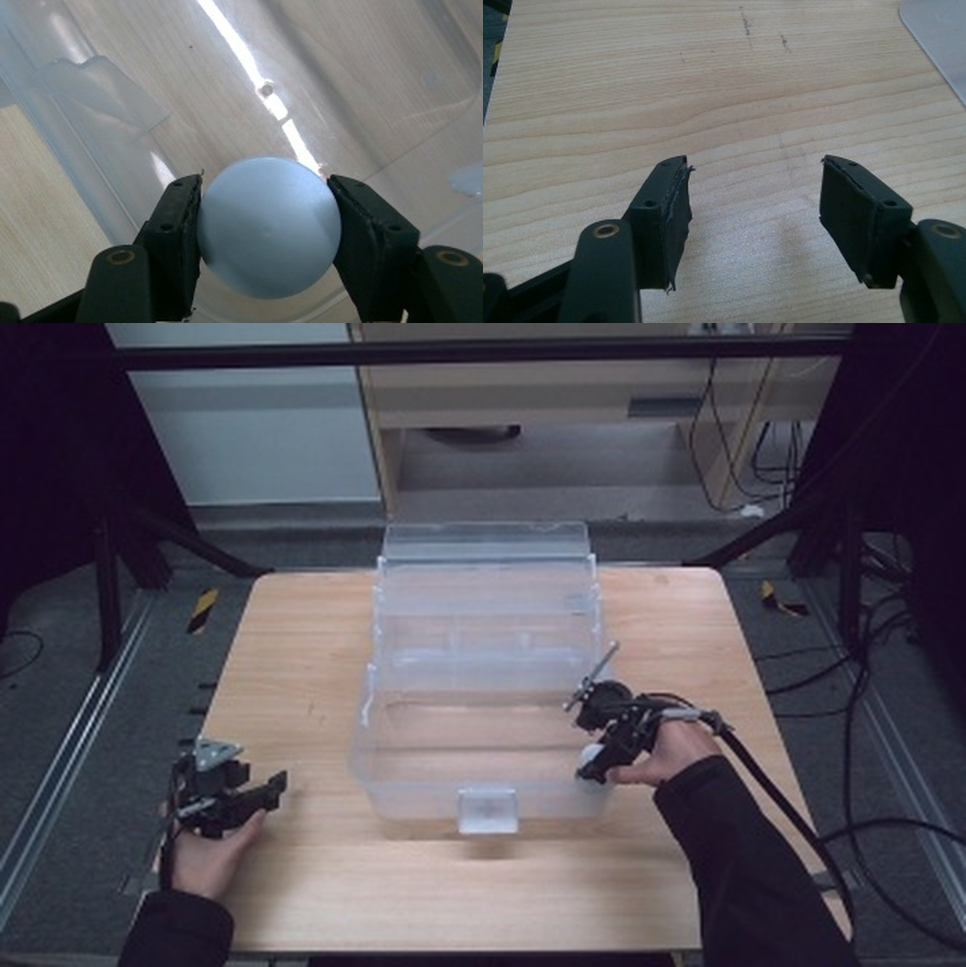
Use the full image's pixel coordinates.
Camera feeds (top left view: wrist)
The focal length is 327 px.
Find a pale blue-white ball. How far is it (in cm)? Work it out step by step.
Position in the image: (267, 226)
Endpoints: (198, 228), (341, 228)
Apparent span = 341 - 198 = 143 px
Physical span ~ 3.7 cm
Distance from the camera = focal length * physical span / apparent span = 327 * 3.7 / 143 = 8.5 cm
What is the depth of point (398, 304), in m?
0.07
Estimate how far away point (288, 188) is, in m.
0.08
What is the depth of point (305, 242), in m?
0.08
